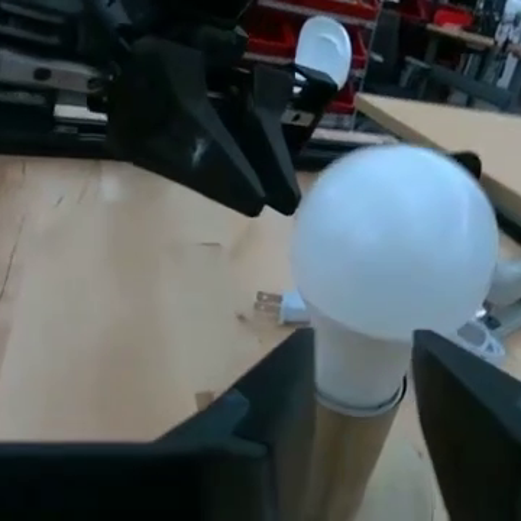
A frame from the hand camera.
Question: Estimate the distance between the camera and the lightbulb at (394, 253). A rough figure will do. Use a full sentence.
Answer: From the lens, the lightbulb at (394, 253) is about 12 centimeters away.

